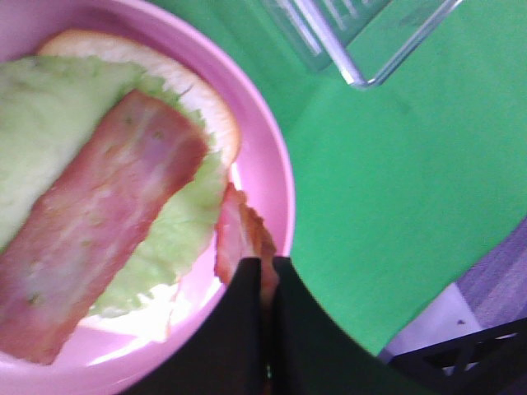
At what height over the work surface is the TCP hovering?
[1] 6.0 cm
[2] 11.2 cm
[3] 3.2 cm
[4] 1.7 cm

[2] 11.2 cm

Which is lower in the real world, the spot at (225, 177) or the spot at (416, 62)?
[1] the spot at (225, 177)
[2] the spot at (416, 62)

[2] the spot at (416, 62)

